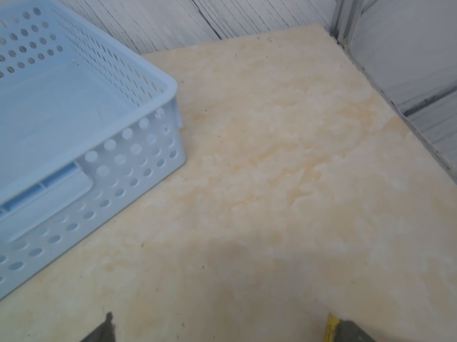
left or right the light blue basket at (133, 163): Left
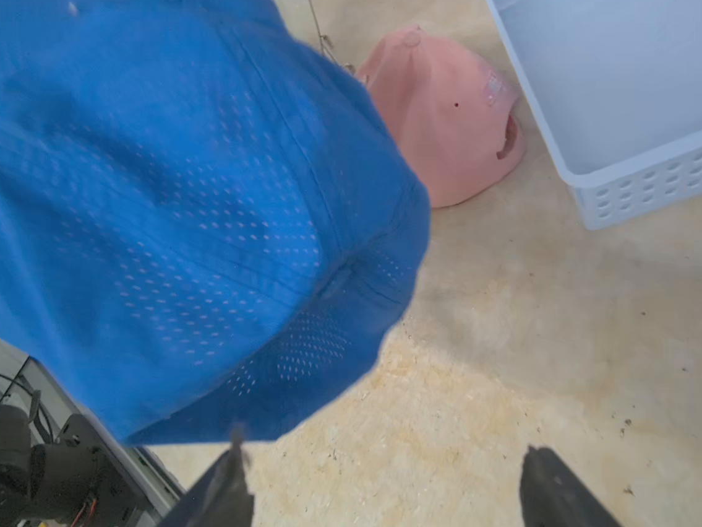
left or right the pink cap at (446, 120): Right
